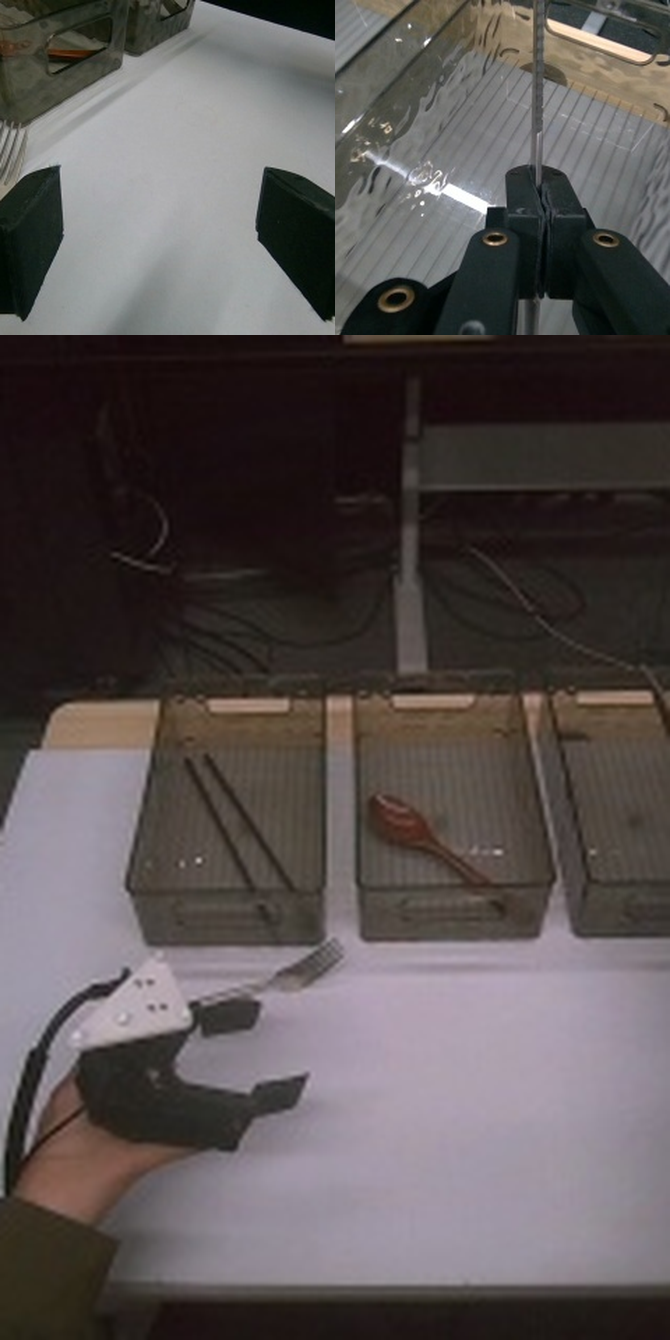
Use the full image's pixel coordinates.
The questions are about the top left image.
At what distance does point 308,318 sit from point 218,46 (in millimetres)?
337

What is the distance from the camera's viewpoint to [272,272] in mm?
185

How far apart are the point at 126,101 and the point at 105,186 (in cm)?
10.5

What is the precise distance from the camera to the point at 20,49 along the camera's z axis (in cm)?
18.7

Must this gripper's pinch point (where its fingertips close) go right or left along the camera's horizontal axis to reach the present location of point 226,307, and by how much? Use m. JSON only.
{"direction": "right", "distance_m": 0.034}

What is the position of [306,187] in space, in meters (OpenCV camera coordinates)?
(0.038, 0.006, 0.089)

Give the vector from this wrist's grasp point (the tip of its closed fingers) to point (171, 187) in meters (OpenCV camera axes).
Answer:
(0.005, 0.007, 0.101)

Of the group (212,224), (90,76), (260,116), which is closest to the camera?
(212,224)

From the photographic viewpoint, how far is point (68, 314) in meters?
0.141

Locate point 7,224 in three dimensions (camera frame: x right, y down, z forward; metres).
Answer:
(-0.036, 0.013, 0.064)

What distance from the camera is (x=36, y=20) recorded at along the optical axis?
0.612 feet

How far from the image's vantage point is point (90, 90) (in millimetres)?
277

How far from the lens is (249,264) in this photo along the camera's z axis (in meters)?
0.185

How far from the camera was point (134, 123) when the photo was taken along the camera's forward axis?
0.840ft

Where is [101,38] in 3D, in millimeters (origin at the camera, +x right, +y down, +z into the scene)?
(-69, -134, 308)

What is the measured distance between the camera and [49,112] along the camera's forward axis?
0.796ft

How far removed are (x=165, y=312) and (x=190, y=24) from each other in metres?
0.409

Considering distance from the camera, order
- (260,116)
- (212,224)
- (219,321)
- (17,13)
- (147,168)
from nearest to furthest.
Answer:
1. (219,321)
2. (212,224)
3. (147,168)
4. (260,116)
5. (17,13)

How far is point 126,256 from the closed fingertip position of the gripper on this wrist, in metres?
0.073

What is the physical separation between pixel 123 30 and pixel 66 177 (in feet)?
0.545

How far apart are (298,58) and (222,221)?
0.325 metres

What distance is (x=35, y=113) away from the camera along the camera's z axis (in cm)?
22.8

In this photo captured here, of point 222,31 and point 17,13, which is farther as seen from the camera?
point 222,31

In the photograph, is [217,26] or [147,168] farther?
[217,26]

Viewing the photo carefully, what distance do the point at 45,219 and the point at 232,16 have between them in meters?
0.519

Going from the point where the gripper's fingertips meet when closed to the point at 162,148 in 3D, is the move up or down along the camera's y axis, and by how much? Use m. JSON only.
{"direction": "up", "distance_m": 0.022}
